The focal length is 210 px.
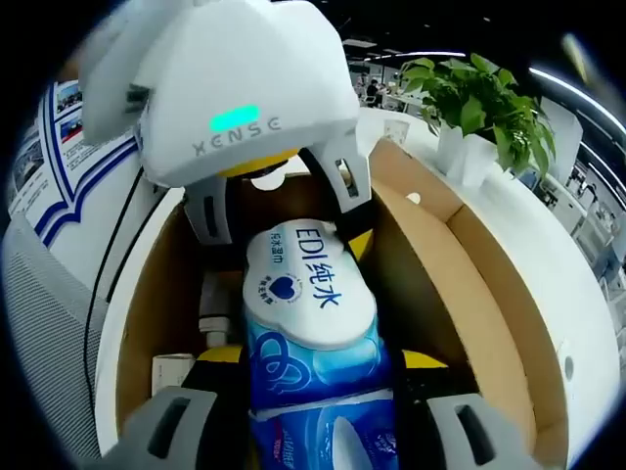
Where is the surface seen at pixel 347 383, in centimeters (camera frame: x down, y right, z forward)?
(6.6, 1.3, 8.8)

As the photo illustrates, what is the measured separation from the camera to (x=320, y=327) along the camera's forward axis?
0.313ft

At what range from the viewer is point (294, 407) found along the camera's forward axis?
0.253 feet

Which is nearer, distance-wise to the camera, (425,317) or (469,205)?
(425,317)

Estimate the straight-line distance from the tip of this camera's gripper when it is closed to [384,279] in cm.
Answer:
4.7

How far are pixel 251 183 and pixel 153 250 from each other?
92mm

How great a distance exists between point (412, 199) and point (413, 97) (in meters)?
5.73

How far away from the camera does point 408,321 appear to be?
4.04 inches

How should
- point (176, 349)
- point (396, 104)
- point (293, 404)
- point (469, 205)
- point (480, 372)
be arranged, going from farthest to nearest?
1. point (396, 104)
2. point (469, 205)
3. point (176, 349)
4. point (293, 404)
5. point (480, 372)

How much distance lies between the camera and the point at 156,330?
0.277 feet

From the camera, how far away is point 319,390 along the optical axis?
8.4 centimetres

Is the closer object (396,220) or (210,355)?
(210,355)

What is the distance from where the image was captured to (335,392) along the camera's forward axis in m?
0.08

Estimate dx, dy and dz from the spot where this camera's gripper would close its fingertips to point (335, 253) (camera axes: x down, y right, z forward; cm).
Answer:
(-5.4, -0.3, 0.5)

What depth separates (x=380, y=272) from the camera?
0.13 meters

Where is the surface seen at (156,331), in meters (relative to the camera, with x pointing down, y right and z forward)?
(0.047, -0.097, 0.084)

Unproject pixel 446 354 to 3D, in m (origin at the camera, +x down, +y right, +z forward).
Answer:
(0.047, 0.056, 0.073)

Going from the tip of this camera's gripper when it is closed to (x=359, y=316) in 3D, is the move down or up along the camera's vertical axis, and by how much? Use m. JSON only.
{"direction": "up", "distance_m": 0.022}

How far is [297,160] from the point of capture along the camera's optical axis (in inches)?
15.52

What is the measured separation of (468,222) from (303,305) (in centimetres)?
22.1

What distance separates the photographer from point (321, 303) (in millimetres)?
104

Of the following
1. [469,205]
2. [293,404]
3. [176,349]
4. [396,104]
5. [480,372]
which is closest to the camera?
[480,372]

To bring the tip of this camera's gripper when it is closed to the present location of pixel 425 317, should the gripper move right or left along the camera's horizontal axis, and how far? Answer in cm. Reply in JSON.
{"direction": "right", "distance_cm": 4.0}

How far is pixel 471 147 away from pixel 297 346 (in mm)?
458

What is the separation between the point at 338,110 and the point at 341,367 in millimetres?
103

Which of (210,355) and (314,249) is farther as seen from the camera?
(314,249)
